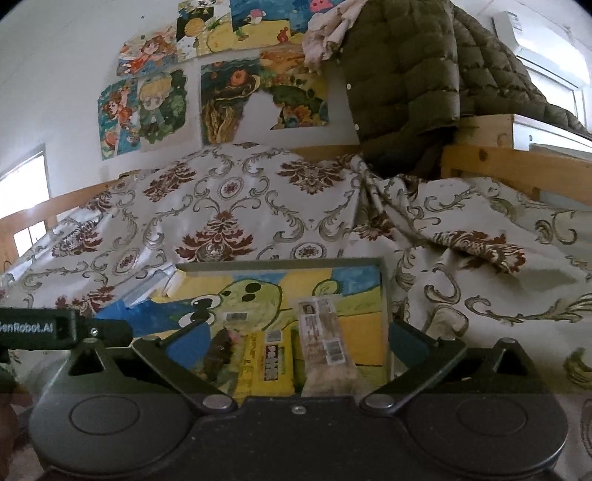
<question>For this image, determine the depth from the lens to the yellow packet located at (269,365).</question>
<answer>9.1 in</answer>
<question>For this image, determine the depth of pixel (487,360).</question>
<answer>2.6 in</answer>
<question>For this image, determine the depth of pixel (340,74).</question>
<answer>37.7 in</answer>
